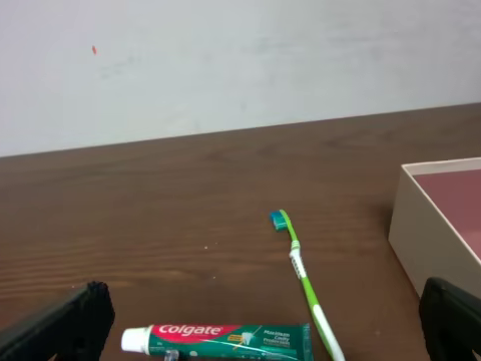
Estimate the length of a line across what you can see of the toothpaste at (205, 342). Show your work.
Physical span ≈ 14.8 cm
Opposite edges: (121, 342), (310, 342)
Apparent span = 310 − 121 = 189 px
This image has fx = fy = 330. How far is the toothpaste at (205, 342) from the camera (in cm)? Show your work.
Depth = focal length × physical span ÷ apparent span = 330 × 14.8 ÷ 189 = 25.8 cm
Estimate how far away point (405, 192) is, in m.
0.29
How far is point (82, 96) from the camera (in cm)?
56.5
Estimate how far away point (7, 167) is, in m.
0.57
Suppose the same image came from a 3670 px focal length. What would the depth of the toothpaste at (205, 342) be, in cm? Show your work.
Depth = focal length × physical span ÷ apparent span = 3670 × 14.8 ÷ 189 = 287.4 cm
